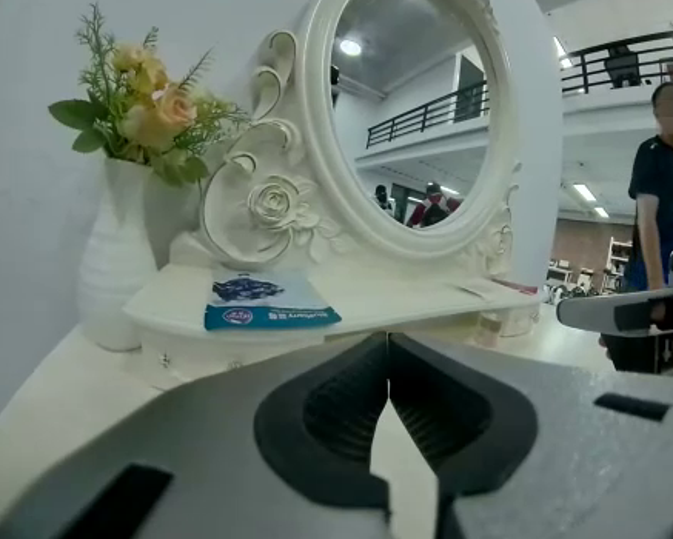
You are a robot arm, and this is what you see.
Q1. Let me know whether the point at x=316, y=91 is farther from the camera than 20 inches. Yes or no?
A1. no

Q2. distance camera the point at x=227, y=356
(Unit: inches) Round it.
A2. 8

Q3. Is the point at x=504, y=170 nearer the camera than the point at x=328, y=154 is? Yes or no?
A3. no

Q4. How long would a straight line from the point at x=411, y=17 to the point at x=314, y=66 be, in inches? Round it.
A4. 11

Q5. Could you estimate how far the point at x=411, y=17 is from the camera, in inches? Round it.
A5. 11

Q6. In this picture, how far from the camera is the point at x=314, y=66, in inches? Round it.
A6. 9

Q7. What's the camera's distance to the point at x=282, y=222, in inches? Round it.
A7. 11

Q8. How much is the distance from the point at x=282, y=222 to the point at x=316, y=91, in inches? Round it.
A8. 7

